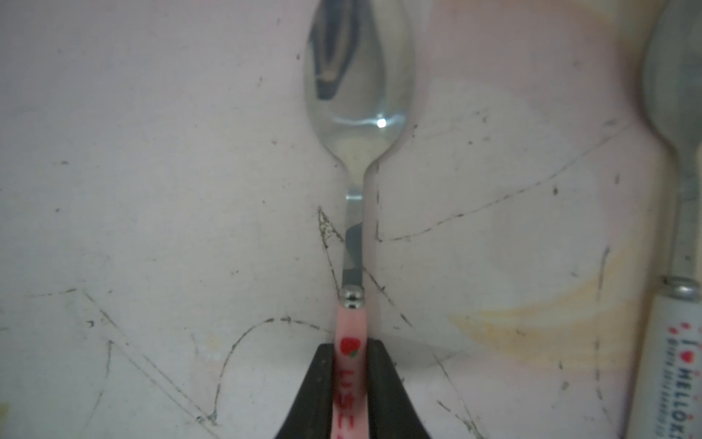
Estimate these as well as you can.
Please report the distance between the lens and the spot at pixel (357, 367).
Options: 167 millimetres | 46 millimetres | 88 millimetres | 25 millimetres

88 millimetres

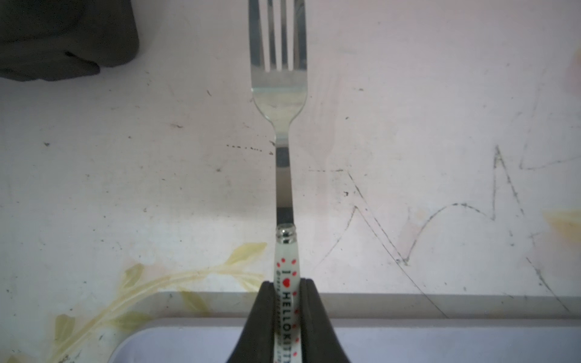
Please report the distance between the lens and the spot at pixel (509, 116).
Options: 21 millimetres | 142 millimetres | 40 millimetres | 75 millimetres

142 millimetres

